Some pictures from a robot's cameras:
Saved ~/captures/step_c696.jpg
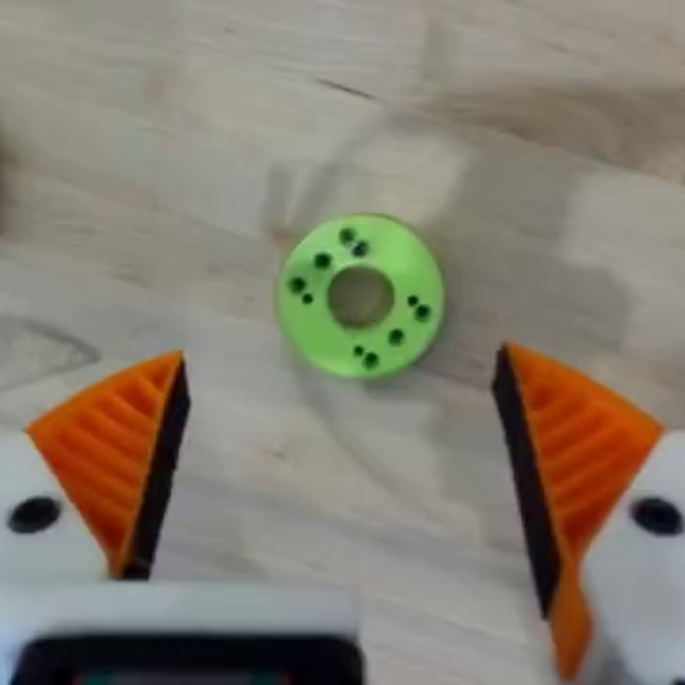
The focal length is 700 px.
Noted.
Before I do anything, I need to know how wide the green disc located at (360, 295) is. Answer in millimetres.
89

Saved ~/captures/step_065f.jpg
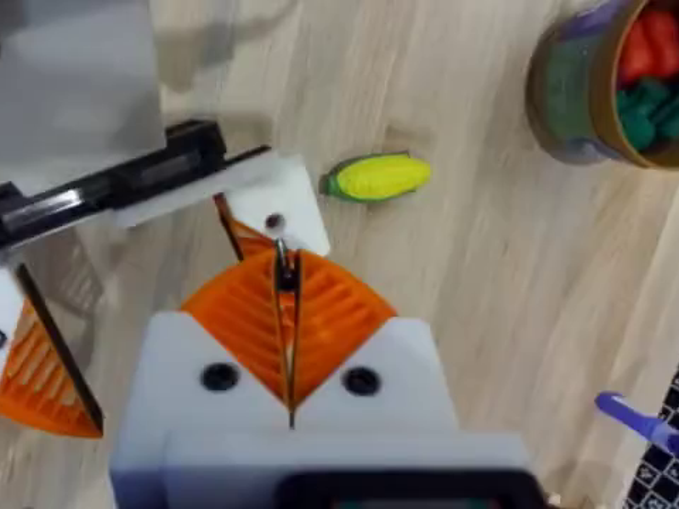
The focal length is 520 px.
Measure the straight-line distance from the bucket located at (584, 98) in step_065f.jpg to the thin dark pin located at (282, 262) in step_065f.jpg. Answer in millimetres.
332

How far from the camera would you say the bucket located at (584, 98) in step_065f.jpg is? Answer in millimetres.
395

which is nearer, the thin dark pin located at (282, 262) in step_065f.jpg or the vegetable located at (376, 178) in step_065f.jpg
thin dark pin

